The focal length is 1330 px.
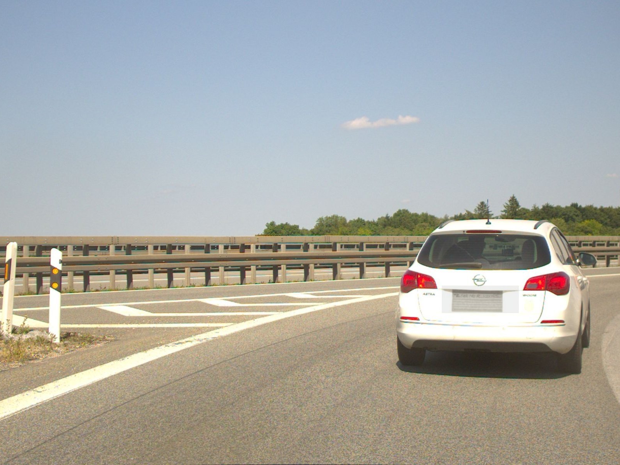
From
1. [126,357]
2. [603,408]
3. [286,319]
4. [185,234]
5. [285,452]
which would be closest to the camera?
[285,452]

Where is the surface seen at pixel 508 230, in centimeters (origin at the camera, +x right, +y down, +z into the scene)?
(182, -2, 1219)

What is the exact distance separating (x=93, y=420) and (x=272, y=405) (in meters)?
1.75

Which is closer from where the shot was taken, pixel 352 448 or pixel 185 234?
pixel 352 448

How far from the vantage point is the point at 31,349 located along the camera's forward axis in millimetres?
13240

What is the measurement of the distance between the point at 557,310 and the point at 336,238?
23.2 meters

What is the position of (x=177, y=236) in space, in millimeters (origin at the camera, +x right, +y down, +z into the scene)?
(-2981, 82, 29787)

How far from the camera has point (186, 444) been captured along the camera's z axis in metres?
8.66

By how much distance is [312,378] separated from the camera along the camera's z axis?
40.3 ft

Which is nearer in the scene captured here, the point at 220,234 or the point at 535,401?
the point at 535,401

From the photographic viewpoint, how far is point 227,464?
8.08 metres

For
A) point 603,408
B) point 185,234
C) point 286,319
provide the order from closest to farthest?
point 603,408 → point 286,319 → point 185,234

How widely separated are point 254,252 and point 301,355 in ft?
58.3

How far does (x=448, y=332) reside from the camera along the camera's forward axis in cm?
1173

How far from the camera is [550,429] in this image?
973 centimetres

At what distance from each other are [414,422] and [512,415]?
0.98 metres

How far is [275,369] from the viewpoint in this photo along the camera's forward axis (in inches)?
505

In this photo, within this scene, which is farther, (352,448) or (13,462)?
(352,448)

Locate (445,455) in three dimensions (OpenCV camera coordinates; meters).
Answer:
(0.86, 1.42, 8.53)

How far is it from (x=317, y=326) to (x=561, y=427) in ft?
26.6

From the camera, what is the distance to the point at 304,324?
18003 millimetres

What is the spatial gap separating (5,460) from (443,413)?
373 cm

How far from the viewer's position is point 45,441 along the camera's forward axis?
8.67 meters
